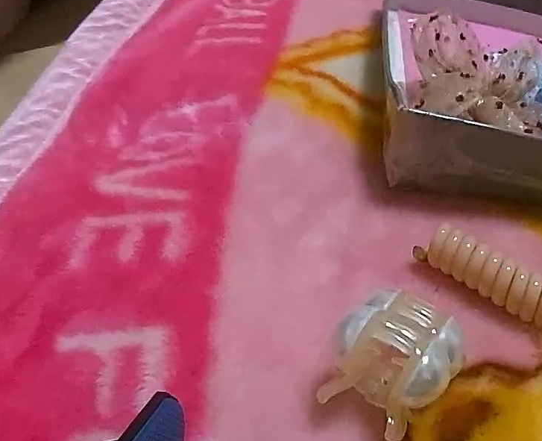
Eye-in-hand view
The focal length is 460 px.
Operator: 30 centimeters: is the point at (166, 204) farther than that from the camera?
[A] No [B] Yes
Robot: [A] No
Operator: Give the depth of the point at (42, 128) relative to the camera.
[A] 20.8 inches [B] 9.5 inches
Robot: [B] 9.5 inches
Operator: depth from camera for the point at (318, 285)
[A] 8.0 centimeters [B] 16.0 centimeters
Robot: [B] 16.0 centimeters
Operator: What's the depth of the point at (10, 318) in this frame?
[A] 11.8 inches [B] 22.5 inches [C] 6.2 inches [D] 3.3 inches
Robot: [C] 6.2 inches
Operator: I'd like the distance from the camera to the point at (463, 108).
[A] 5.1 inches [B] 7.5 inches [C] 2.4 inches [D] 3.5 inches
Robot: [B] 7.5 inches
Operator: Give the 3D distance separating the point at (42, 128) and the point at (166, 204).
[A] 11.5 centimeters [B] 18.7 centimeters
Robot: [A] 11.5 centimeters
